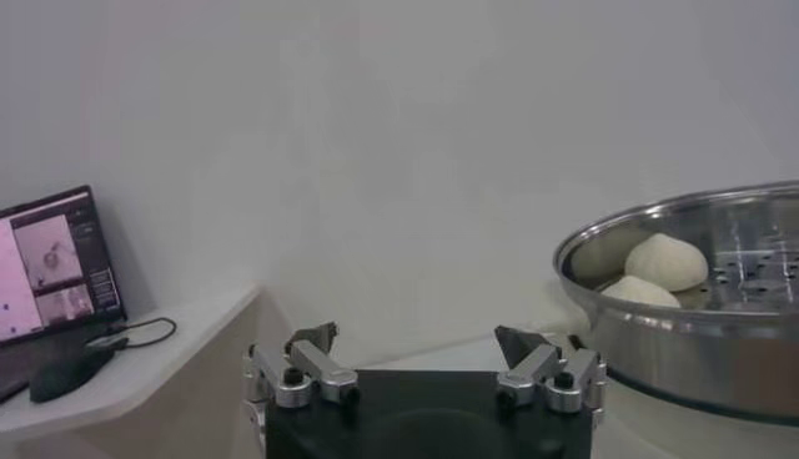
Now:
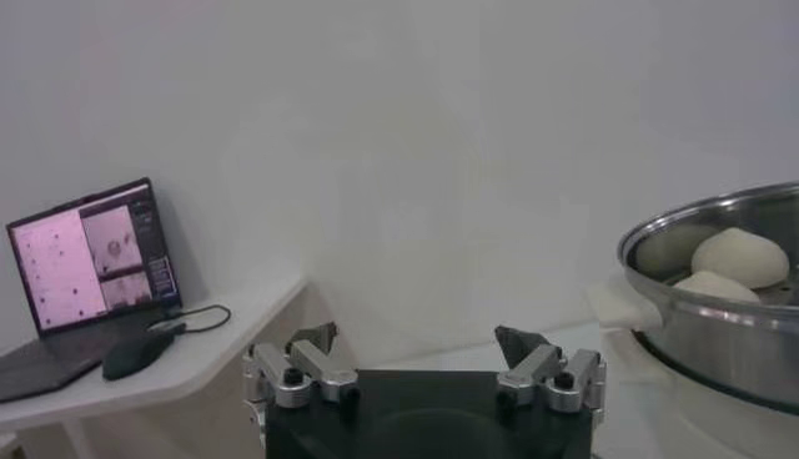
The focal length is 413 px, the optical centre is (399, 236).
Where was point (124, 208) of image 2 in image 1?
[61, 218]
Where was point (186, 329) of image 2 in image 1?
[128, 344]
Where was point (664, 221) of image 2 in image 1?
[598, 228]
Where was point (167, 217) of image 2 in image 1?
[110, 226]
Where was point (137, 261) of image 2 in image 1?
[77, 273]
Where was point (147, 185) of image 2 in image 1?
[88, 193]
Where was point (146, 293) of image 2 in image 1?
[87, 307]
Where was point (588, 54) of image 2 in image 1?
[532, 66]
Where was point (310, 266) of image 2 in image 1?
[263, 275]
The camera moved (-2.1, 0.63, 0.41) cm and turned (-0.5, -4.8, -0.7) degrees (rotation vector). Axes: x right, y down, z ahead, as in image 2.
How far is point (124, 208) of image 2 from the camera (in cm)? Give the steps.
Match in image 1: (61, 218)
Lens distortion: small
Corrected for the turn = (61, 218) rotated by (0.5, 4.8, 0.7) degrees = (115, 212)
Parallax in x = 115 - 124 = -9 px, too small to triangulate
Estimated depth ~ 76.7 cm
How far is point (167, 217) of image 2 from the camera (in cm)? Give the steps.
Match in image 1: (110, 226)
Lens distortion: small
Corrected for the turn = (110, 226) rotated by (0.5, 4.8, 0.7) degrees = (159, 220)
Parallax in x = 159 - 167 = -8 px, too small to triangulate
Estimated depth ~ 80.2 cm
